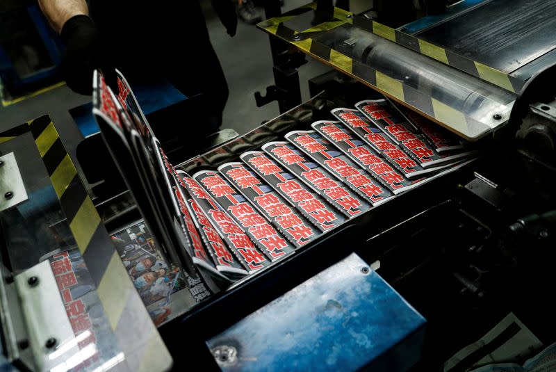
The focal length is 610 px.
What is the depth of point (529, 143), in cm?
120.8
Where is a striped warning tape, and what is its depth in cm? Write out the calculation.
Location: (440, 54)
Edges: (353, 18), (521, 87)
Size in pixels = sqrt((521 - 353)^2 + (87 - 18)^2) = 182 px
Actual size ≈ 44.4 cm
Depth = focal length * actual size / size in pixels = 610 * 44.4 / 182 = 148.8 cm
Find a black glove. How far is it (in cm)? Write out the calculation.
Location: (85, 55)
Edges: (75, 16), (92, 91)
Size in pixels = sqrt((92 - 75)^2 + (91 - 16)^2) = 77 px
Actual size ≈ 17.8 cm
Depth = focal length * actual size / size in pixels = 610 * 17.8 / 77 = 141.0 cm
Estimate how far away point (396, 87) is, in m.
1.402
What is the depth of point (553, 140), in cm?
115.8
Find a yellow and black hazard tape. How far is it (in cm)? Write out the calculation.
Location: (377, 76)
Edges: (268, 19), (506, 117)
Size in pixels = sqrt((506 - 268)^2 + (117 - 19)^2) = 257 px
Actual size ≈ 61.8 cm
Depth = focal length * actual size / size in pixels = 610 * 61.8 / 257 = 146.7 cm
